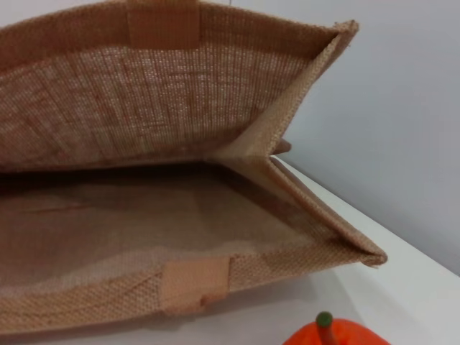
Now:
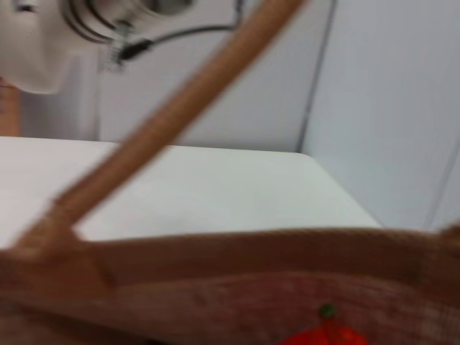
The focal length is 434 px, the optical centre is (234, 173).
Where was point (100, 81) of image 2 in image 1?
out of view
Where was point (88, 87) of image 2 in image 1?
out of view
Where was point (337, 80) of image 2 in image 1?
out of view
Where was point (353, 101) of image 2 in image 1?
out of view
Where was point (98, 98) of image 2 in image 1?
out of view
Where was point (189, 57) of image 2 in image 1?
out of view
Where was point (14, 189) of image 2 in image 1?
out of view
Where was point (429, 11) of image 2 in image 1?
out of view
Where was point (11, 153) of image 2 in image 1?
out of view
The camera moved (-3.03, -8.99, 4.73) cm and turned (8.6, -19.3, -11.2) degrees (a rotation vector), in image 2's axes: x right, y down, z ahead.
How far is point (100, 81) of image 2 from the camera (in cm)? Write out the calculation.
Same point in image 1: out of view, so can't triangulate
Depth ≈ 73.3 cm
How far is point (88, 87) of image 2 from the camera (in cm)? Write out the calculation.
Same point in image 1: out of view, so can't triangulate
Depth ≈ 73.4 cm
